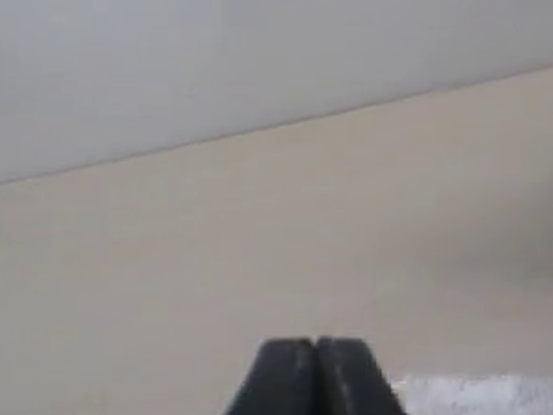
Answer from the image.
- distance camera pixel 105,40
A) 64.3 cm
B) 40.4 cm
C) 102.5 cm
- A) 64.3 cm
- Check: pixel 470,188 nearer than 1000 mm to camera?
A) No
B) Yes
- B) Yes
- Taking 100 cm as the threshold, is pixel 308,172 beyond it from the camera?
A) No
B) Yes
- A) No
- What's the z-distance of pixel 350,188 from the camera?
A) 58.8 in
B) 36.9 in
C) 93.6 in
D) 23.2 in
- D) 23.2 in
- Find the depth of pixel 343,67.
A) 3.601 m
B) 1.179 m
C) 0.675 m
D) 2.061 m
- C) 0.675 m
